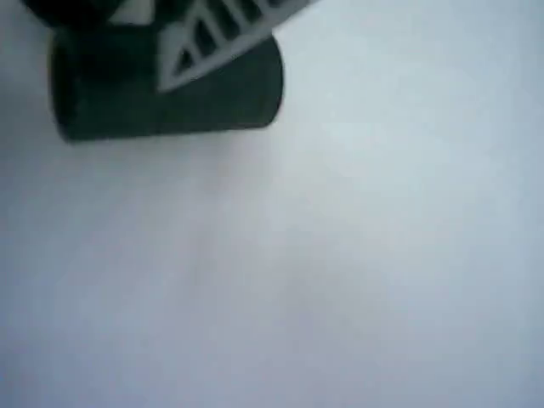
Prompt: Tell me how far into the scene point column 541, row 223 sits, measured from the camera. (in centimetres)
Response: 14.5 cm

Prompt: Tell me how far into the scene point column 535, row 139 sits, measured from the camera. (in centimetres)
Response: 13.8 cm

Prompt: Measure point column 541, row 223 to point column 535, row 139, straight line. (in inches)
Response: 1.3 in

